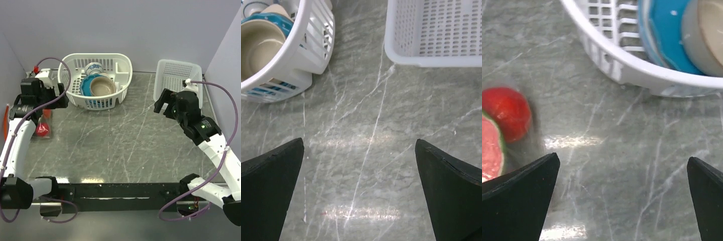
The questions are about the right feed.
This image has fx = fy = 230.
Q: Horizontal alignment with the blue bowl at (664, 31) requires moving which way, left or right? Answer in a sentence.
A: To reach the blue bowl at (664, 31), the hand has to go right.
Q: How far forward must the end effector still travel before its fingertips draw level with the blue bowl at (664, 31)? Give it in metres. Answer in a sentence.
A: For the fingertips to be even with the blue bowl at (664, 31), the arm must advance 0.236 metres.
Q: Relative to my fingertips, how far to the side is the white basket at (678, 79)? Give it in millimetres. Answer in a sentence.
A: For the fingers to line up with the white basket at (678, 79), the hand should shift 55 millimetres to the right.
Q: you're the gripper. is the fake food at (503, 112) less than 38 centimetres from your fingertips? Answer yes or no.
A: Yes
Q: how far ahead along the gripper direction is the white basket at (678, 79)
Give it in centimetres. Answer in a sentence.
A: Along the tool axis, the white basket at (678, 79) sits beyond the tool tip by 12.2 centimetres.
